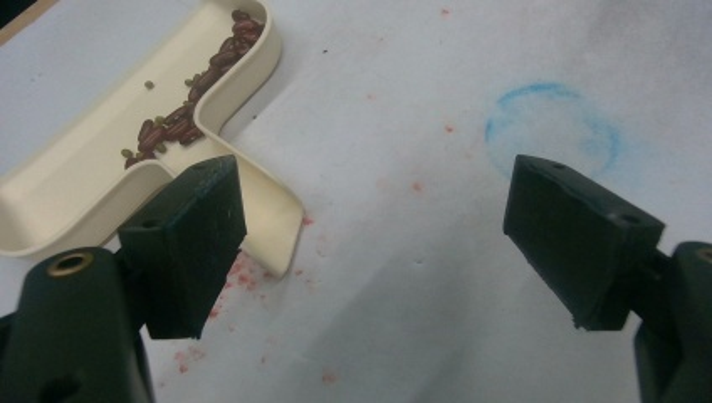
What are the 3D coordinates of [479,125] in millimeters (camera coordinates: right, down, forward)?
(50, -31, 148)

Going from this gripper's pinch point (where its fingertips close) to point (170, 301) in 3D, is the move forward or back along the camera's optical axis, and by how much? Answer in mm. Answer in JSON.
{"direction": "back", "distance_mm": 34}

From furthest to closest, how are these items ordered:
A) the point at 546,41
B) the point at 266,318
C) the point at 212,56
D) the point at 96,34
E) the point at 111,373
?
the point at 96,34 > the point at 212,56 > the point at 546,41 > the point at 266,318 > the point at 111,373

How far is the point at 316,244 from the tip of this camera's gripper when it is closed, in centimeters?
4.6

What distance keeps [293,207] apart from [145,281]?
8.2 cm

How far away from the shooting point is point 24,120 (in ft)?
0.788

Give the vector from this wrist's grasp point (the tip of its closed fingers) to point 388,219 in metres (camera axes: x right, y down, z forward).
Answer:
(0.008, 0.011, 0.032)

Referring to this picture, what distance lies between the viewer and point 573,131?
5.37 inches

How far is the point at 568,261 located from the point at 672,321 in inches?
0.83

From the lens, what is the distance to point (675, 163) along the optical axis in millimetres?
122

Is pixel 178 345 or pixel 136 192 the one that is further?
pixel 136 192

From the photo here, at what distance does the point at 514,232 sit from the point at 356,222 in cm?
6.1

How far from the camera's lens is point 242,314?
0.451ft

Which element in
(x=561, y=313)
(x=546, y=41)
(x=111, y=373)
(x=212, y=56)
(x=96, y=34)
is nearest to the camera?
(x=111, y=373)

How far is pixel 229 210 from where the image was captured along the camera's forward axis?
97 millimetres

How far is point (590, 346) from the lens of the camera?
0.105m

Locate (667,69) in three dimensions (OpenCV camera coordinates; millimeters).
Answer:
(118, -50, 137)

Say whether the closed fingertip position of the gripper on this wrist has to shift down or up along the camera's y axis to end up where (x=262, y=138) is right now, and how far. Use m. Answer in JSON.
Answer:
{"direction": "up", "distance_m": 0.026}

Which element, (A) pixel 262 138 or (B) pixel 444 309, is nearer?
(B) pixel 444 309

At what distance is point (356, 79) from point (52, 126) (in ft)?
0.655

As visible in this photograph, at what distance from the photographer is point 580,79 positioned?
0.477 ft

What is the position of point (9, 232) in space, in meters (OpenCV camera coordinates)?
(-0.185, 0.016, 0.193)

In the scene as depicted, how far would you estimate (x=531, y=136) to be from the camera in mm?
140

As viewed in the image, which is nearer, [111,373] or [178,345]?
[111,373]

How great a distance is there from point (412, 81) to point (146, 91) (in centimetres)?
16.1

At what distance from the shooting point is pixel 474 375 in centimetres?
11.0

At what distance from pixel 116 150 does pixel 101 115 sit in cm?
3.7
